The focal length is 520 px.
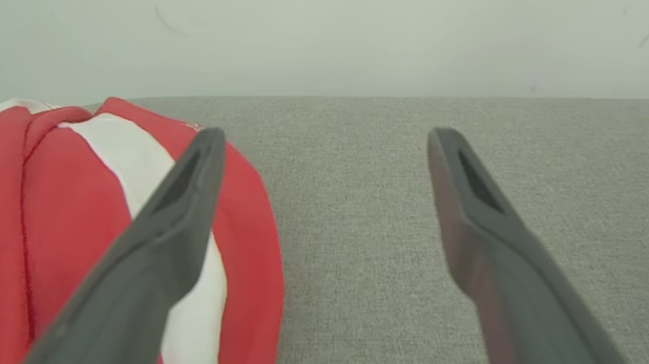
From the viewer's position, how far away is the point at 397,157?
0.37m

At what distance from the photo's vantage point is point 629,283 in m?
0.27

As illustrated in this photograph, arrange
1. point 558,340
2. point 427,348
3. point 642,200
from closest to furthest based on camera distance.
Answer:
point 558,340 < point 427,348 < point 642,200

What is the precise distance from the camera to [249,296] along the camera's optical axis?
23.5 cm

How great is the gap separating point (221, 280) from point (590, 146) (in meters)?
0.29

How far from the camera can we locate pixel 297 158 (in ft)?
1.22

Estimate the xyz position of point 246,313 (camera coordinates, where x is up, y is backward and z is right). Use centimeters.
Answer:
(-5.4, -22.9, -3.3)

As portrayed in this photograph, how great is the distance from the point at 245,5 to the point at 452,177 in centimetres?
52.8

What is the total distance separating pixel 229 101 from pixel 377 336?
27.9 centimetres

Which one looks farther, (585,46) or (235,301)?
(585,46)

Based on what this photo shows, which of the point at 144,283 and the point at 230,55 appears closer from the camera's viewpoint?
the point at 144,283

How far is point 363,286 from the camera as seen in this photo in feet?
0.91

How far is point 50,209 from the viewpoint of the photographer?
22.1 centimetres

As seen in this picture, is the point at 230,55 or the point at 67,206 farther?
the point at 230,55

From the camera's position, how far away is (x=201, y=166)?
0.311 feet

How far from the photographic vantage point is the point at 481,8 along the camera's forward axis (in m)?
0.56

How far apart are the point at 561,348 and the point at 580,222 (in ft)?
0.88

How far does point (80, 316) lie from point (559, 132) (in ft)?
1.29

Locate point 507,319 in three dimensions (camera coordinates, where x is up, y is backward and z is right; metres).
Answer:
(-0.018, -0.075, 0.025)

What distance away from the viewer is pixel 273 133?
1.321 feet

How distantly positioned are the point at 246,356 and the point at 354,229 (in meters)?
0.11

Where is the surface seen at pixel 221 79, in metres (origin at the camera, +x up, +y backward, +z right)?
(0.127, -0.627, -0.129)

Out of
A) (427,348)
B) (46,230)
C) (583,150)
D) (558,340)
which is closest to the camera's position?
(558,340)
